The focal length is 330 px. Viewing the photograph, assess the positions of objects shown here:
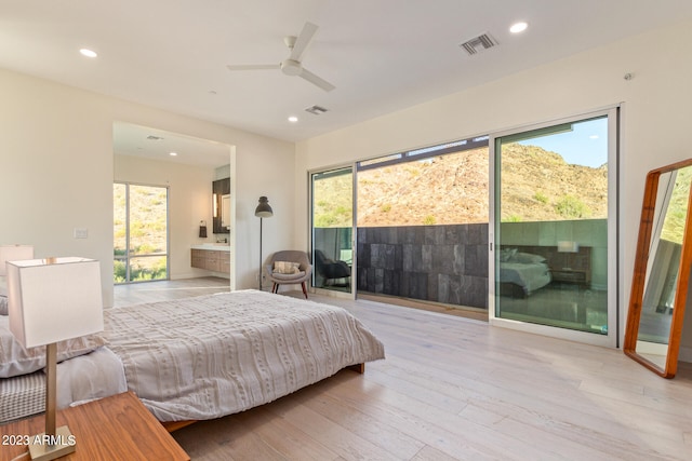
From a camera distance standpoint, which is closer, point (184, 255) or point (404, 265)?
point (404, 265)

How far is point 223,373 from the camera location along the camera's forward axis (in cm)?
179

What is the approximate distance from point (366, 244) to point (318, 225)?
1039mm

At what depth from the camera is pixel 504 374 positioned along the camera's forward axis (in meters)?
2.53

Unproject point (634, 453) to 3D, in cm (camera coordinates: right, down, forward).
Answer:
(142, 110, 160)

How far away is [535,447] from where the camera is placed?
166cm

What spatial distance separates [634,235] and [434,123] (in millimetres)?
2497

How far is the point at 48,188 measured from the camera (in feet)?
12.3

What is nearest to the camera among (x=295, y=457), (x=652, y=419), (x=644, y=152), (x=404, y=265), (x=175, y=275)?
(x=295, y=457)

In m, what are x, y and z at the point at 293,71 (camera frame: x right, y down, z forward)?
(-0.49, -1.47, 3.01)

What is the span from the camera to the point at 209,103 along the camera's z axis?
436cm

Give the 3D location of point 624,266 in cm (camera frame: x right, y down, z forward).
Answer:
(259, 33, 302)

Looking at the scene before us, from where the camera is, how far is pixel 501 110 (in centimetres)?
376

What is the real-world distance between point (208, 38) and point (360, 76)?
159cm

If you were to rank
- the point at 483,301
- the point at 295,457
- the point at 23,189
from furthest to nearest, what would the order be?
the point at 483,301, the point at 23,189, the point at 295,457

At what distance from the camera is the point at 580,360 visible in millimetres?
2799

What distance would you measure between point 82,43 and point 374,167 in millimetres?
4075

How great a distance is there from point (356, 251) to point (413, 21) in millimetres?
3433

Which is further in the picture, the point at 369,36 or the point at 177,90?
the point at 177,90

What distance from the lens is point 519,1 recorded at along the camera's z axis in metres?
2.49

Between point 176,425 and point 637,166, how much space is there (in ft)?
13.2

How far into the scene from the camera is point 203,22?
2721 millimetres

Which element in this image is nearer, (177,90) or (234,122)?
(177,90)
